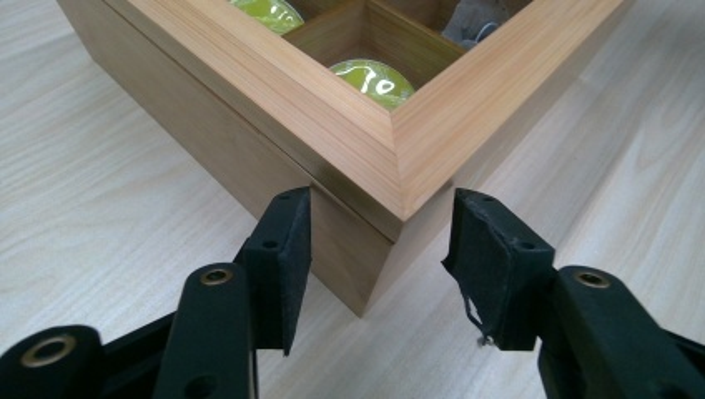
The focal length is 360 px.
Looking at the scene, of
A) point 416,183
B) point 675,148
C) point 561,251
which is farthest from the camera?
point 675,148

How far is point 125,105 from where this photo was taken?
0.676ft

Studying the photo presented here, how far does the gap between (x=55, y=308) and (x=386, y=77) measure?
0.541 feet

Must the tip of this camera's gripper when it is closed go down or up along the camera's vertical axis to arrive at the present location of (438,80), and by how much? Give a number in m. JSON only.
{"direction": "up", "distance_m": 0.043}

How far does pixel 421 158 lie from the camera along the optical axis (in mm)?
93

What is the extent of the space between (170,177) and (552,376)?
179 millimetres

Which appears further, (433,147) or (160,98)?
(160,98)

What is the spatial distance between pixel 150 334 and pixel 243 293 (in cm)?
1.9

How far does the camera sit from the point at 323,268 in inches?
5.75

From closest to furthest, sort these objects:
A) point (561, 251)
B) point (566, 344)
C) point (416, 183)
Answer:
1. point (566, 344)
2. point (416, 183)
3. point (561, 251)

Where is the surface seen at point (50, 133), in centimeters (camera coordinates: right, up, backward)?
(-16.2, 3.5, -19.2)

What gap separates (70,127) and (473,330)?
9.04 inches

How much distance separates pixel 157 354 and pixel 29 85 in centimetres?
23.0

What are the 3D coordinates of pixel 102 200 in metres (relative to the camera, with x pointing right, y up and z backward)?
(-0.121, 0.000, -0.173)

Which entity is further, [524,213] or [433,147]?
[524,213]

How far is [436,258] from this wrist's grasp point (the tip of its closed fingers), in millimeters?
67

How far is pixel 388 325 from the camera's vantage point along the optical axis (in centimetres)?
15.3

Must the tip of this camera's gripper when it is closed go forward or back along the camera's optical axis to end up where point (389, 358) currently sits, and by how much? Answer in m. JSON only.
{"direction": "forward", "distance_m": 0.032}

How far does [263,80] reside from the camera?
101 mm

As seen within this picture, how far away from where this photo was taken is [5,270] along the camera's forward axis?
152mm

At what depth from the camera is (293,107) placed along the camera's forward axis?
0.318 ft

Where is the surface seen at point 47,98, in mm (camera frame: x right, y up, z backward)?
(-174, 58, -204)

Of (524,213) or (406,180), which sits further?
(524,213)

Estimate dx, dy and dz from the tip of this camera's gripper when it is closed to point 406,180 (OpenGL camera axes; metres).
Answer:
(0.004, 0.012, 0.024)

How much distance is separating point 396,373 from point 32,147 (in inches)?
8.35

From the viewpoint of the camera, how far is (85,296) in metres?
0.15

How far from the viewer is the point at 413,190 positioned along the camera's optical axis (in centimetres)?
8.9
